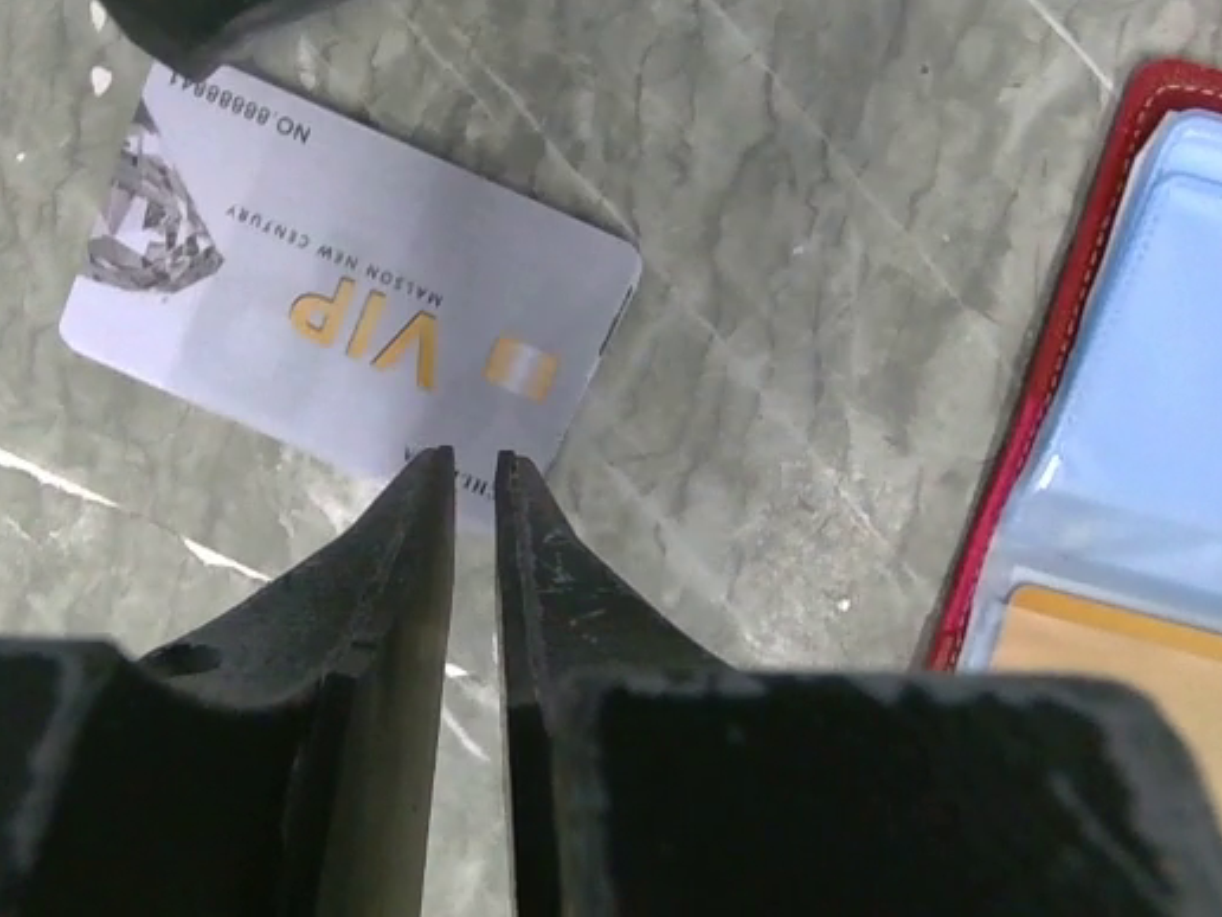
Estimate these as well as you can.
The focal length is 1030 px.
Whats the length of the gold VIP card @ x=346, y=295
[A] 2 cm
[B] 9 cm
[C] 4 cm
B
Planning a pinch grasp: is the gold VIP card @ x=346, y=295 narrower than the 3 cm finger gap?
[A] Yes
[B] No
B
What's the distance from my viewpoint to the red card holder @ x=1178, y=86?
[A] 31 cm
[B] 59 cm
[C] 16 cm
C
